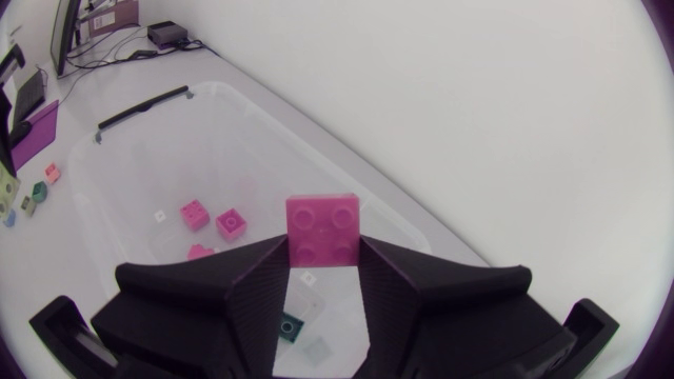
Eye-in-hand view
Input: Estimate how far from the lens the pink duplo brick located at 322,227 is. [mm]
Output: Somewhere near 94 millimetres.
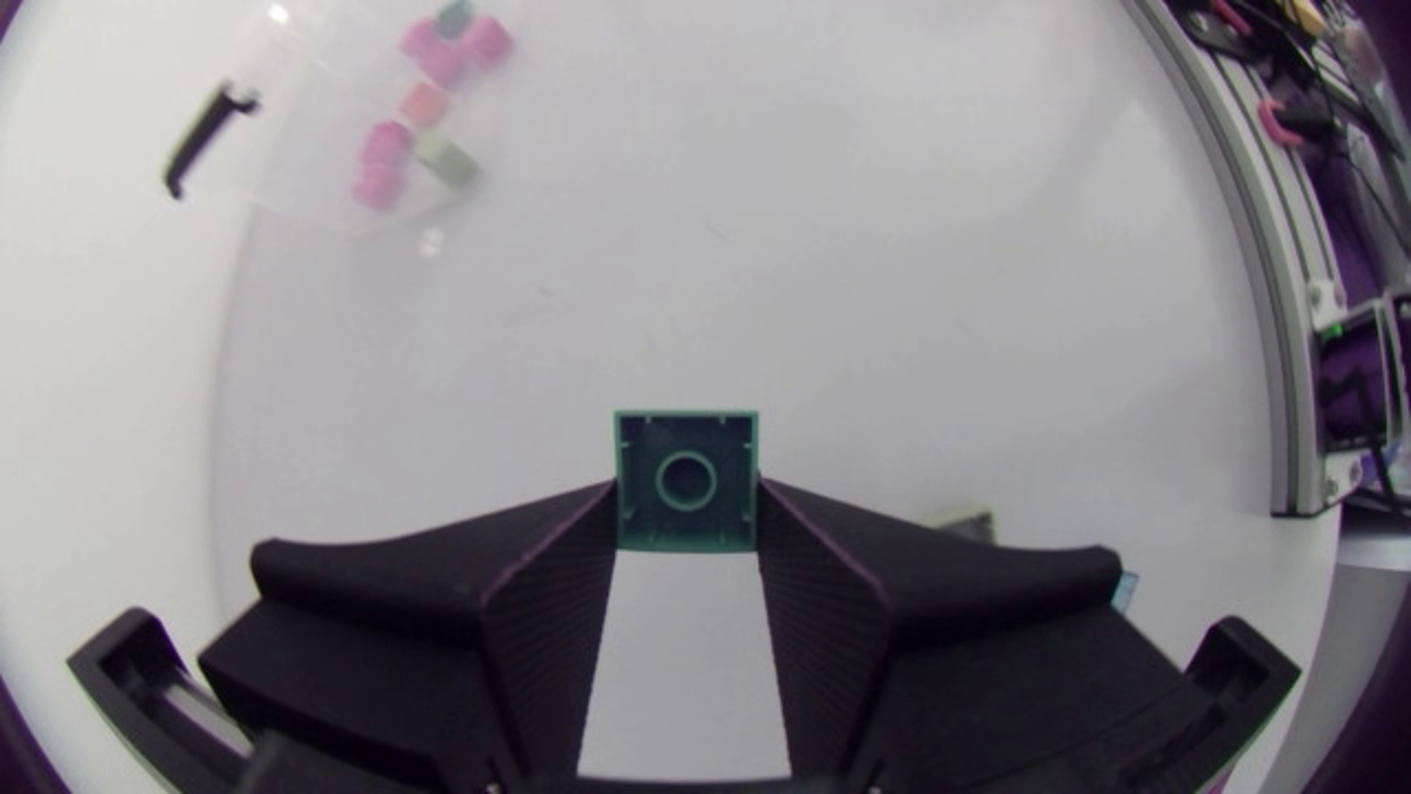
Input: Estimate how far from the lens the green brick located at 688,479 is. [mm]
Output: Somewhere near 107 millimetres.
